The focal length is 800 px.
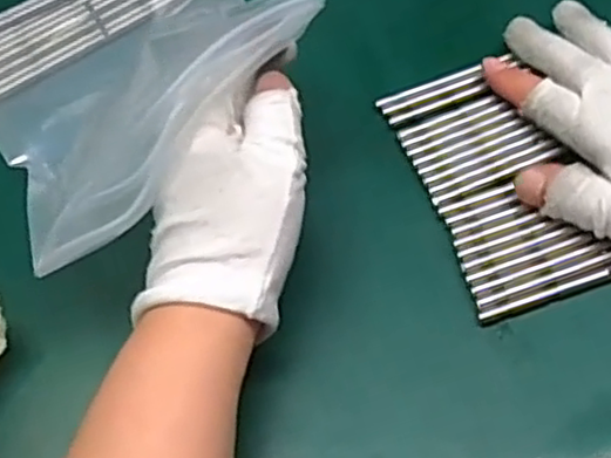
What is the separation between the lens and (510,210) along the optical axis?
0.36m

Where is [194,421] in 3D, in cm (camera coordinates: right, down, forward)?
(-3.7, 6.3, 28.1)

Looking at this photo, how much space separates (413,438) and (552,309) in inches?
3.13

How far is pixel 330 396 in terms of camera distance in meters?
0.33

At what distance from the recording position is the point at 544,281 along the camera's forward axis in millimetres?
343

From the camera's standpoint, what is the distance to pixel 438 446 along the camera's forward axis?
1.036 feet

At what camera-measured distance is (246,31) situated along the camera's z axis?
324 millimetres

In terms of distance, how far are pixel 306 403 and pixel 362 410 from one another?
22 mm

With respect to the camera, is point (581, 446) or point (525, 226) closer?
point (581, 446)

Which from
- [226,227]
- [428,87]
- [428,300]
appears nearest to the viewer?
[226,227]

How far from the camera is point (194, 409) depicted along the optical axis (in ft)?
0.93

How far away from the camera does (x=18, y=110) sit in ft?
1.41

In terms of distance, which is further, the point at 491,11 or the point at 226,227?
the point at 491,11

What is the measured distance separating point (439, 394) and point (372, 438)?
0.03m

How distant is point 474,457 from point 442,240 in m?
0.09

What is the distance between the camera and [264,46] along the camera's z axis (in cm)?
32.8

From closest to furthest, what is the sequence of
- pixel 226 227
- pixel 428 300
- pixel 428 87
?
pixel 226 227 < pixel 428 300 < pixel 428 87

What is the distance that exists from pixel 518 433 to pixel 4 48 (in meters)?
0.34

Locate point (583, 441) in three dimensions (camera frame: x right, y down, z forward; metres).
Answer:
(0.105, 0.079, 0.309)

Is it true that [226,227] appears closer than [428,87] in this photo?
Yes

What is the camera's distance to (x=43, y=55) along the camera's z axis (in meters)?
0.45

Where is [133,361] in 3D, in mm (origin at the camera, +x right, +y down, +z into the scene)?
(-60, 46, 294)

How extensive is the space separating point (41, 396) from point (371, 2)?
0.877ft
